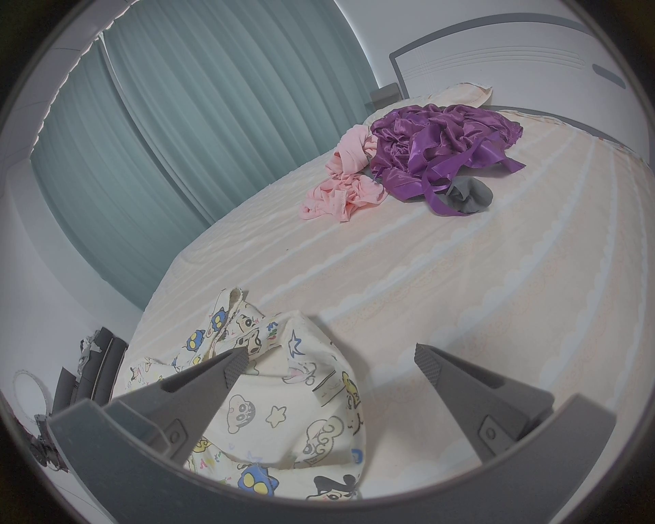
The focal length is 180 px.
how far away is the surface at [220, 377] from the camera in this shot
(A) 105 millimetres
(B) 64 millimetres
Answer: (B) 64 millimetres
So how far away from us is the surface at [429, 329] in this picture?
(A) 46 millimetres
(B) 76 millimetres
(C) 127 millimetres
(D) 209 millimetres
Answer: (C) 127 millimetres
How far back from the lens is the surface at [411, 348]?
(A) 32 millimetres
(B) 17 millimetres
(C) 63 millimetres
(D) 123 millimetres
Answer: (D) 123 millimetres
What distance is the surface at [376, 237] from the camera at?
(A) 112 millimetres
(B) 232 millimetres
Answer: (B) 232 millimetres
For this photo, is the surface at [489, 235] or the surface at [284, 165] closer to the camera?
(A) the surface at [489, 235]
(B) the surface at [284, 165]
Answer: (A) the surface at [489, 235]
